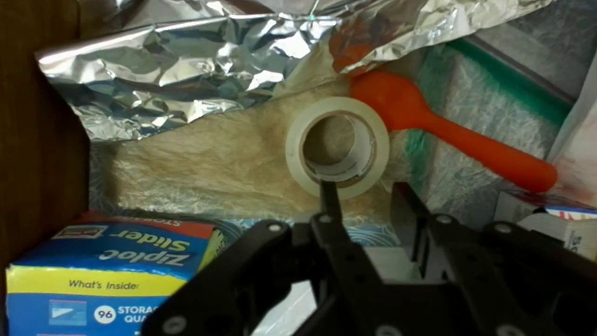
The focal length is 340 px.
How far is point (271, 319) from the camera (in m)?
0.253
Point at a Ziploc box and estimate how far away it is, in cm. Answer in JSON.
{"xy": [107, 276], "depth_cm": 17.8}
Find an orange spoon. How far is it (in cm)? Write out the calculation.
Position in the image: (466, 139)
Endpoints: (353, 78), (544, 192)
Size in pixels = √((544 − 353)² + (192 − 78)²) = 222 px
Real size ≈ 15.7 cm
Depth = focal length × real size ÷ size in pixels = 340 × 15.7 ÷ 222 = 24.0 cm
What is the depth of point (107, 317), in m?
0.181
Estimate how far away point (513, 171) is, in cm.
24.0
